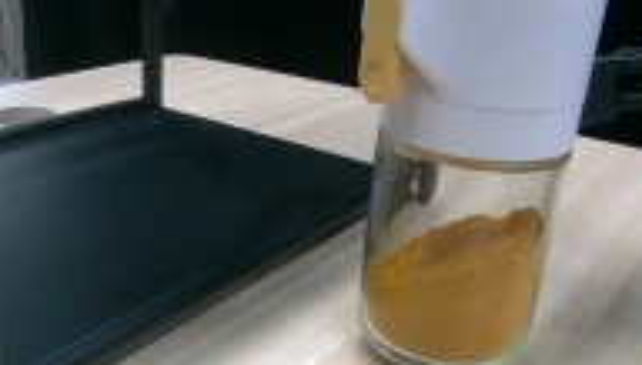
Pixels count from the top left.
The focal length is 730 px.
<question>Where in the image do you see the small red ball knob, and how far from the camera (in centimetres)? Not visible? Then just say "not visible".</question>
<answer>not visible</answer>
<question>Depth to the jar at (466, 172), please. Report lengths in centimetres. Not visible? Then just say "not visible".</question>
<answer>The jar at (466, 172) appears at a camera distance of 21.1 centimetres.</answer>
